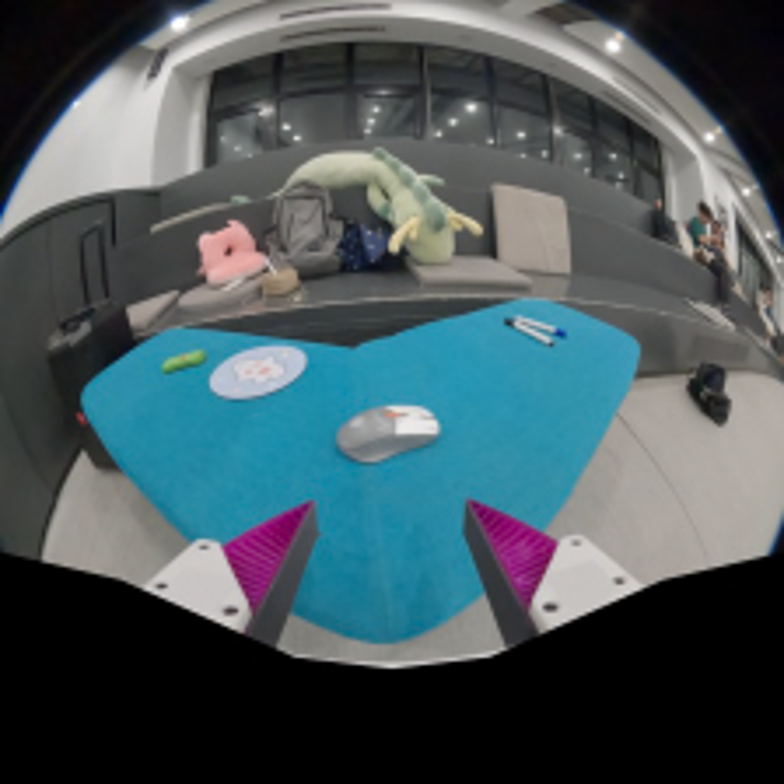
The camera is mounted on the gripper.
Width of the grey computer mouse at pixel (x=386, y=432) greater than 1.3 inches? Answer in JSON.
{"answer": true}
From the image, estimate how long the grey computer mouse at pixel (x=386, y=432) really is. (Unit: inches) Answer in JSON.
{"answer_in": 5}
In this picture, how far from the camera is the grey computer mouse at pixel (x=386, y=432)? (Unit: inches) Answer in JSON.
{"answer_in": 14}
